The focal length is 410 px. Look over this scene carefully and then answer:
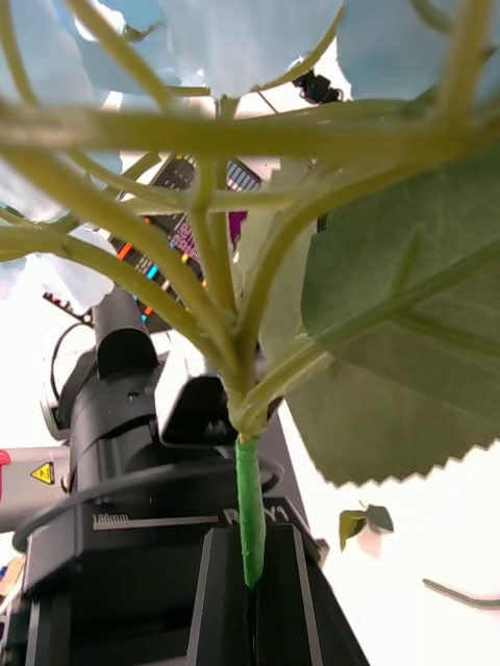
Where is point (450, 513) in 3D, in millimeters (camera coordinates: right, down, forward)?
(254, 222, 501)

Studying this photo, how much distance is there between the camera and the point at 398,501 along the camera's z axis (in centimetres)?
57.1

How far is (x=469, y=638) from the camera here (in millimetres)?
414

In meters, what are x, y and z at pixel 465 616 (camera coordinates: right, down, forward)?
(0.232, 0.298, 0.427)

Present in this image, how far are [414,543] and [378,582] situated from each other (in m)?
0.071

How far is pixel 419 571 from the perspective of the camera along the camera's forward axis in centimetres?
49.3

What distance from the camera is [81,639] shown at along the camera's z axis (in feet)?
0.504

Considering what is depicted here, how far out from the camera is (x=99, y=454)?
7.61 inches

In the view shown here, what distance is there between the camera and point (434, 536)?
19.71 inches

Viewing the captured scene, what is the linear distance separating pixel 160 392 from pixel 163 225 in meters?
1.860

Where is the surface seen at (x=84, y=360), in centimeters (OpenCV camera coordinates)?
(-10.7, 1.8, 27.5)

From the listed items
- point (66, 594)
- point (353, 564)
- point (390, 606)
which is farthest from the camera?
point (353, 564)

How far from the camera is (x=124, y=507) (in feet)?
0.507

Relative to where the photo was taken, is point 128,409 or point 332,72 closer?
point 128,409

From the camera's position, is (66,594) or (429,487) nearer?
(66,594)

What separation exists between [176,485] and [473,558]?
1.461 ft

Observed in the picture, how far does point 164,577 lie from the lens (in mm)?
150

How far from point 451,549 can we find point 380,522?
0.356 ft

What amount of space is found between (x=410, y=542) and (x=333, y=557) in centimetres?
13.7

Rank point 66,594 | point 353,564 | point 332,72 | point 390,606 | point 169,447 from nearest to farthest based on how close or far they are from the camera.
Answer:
point 66,594 < point 169,447 < point 390,606 < point 353,564 < point 332,72

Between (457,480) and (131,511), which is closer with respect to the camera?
(131,511)

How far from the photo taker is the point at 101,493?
0.154m

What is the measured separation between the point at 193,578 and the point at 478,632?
0.418 meters
